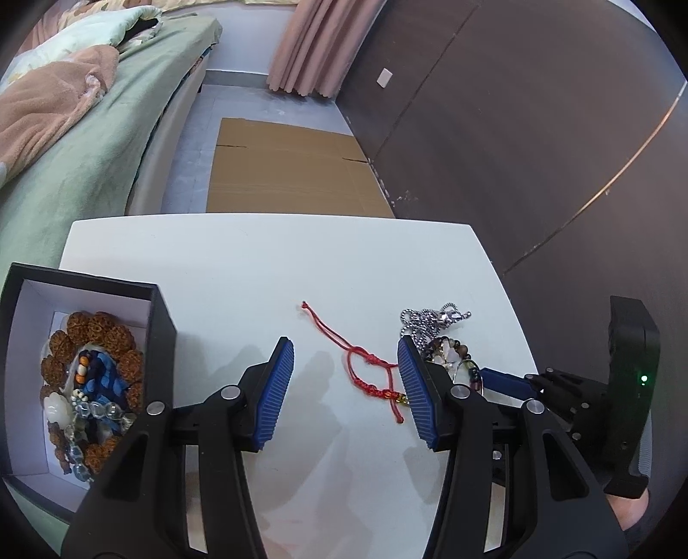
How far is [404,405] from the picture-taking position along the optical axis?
0.17 meters

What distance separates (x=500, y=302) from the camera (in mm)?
275

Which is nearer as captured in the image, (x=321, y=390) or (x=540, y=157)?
(x=321, y=390)

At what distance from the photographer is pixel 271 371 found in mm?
94

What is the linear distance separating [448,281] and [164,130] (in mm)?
675

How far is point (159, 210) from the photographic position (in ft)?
1.65

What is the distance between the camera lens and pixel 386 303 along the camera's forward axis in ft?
0.70

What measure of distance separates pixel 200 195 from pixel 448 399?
2.856ft

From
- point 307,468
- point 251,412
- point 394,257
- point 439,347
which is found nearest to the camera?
point 251,412

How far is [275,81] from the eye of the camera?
3.711ft

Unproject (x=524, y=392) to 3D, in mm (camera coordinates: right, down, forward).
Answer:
(147, 95, 163)

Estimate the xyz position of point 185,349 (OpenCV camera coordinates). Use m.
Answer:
(-0.096, 0.044, 0.134)

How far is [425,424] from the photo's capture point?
7.1cm

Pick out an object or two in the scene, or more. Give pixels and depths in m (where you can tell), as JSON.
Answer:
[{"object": "open black box", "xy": [164, 318], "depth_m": 0.103}, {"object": "bed", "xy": [86, 129]}, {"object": "red cord bracelet", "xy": [370, 370]}, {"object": "dark wall", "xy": [516, 129], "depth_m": 0.531}]

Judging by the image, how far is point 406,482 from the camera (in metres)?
0.14

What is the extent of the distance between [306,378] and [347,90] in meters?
1.64

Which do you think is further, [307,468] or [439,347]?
[439,347]

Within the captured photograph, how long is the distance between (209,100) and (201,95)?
0.09 metres
